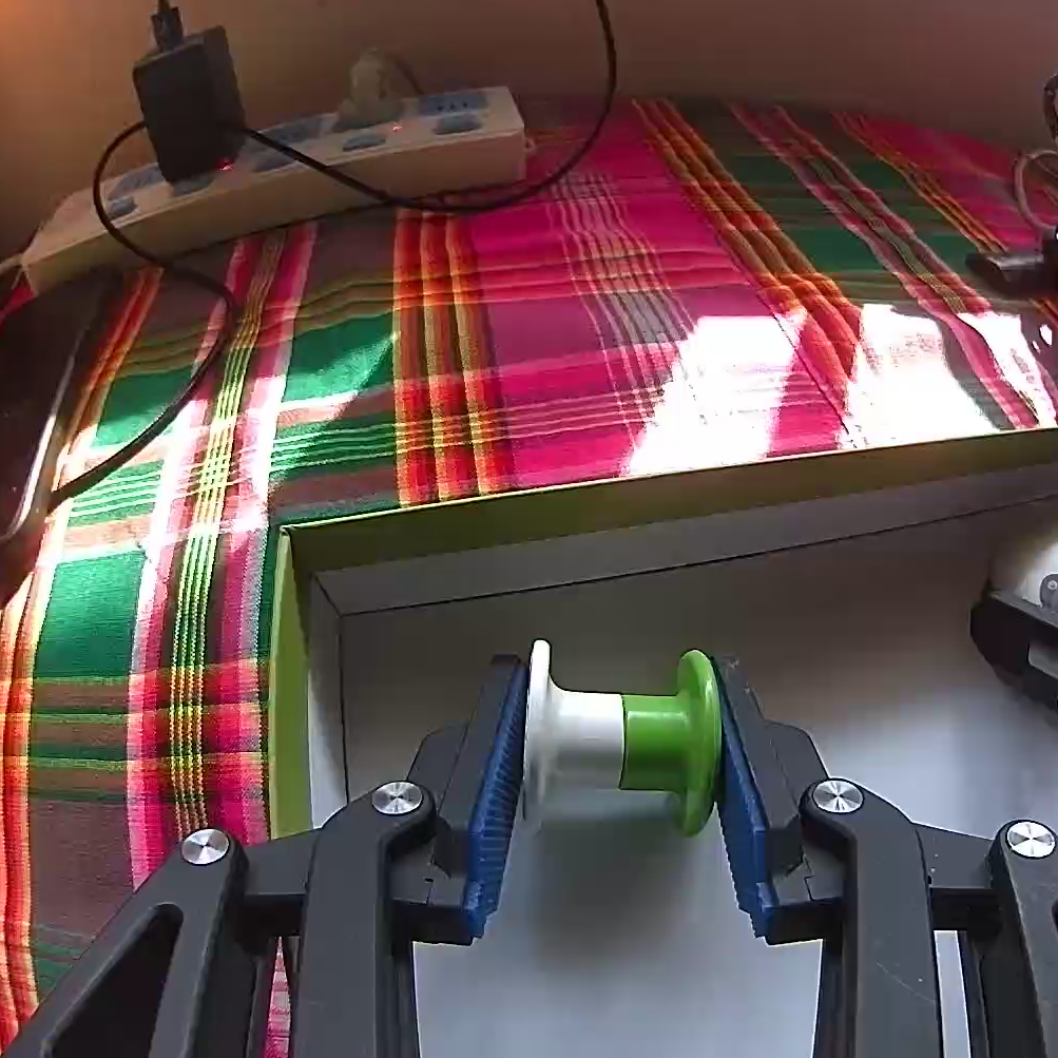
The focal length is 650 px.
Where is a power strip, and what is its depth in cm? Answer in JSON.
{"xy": [451, 140], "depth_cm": 23.6}
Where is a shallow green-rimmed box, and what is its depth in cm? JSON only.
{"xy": [838, 574], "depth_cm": 14.9}
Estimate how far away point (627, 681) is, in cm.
13.2
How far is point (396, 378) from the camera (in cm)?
18.1
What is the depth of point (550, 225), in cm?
23.8
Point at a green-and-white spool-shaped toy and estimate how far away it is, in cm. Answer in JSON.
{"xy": [587, 741], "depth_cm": 9.8}
